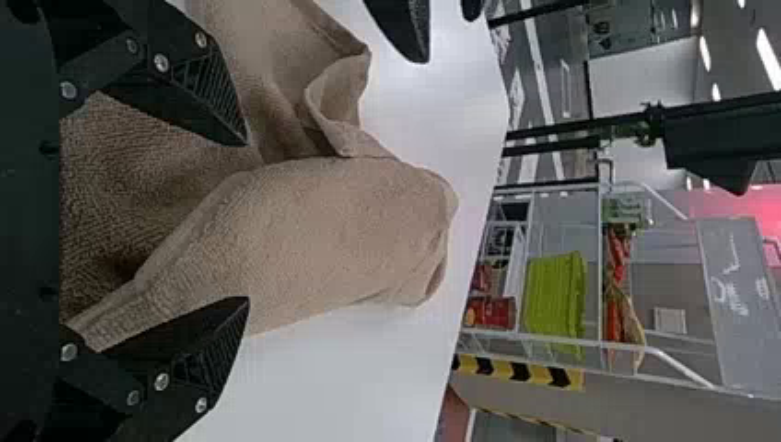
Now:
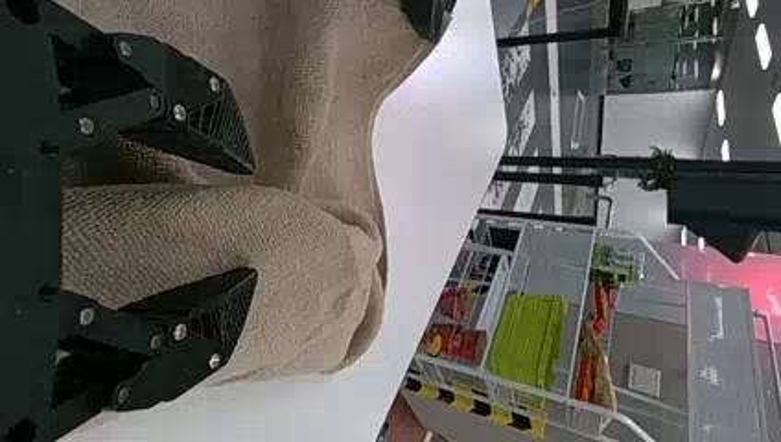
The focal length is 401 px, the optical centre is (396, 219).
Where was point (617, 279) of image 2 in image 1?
[629, 228]
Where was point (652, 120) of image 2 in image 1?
[639, 76]
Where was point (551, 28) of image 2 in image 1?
[525, 4]
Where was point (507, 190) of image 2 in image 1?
[509, 166]
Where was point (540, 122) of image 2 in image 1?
[529, 97]
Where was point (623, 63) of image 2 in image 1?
[600, 26]
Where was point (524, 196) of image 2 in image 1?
[525, 168]
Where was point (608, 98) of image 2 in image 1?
[592, 62]
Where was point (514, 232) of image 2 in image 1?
[524, 205]
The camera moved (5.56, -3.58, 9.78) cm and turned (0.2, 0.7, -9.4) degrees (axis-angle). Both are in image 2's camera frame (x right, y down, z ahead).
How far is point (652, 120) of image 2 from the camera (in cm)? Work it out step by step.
Same point in image 1: (639, 76)
Lens distortion: small
With the camera's turn undone = (639, 76) rotated by (-0.2, -0.7, 9.4) degrees = (652, 119)
Shift in y = 119 - 120 = -1 px, too small to triangulate
Estimated depth ≈ 916.7 cm
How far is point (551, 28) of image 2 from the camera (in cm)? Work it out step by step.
Same point in image 1: (525, 4)
Lens distortion: small
With the camera's turn undone = (525, 4) rotated by (-0.2, -0.7, 9.4) degrees = (552, 30)
Shift in y = 30 - 28 = 2 px, too small to triangulate
Estimated depth ≈ 477.1 cm
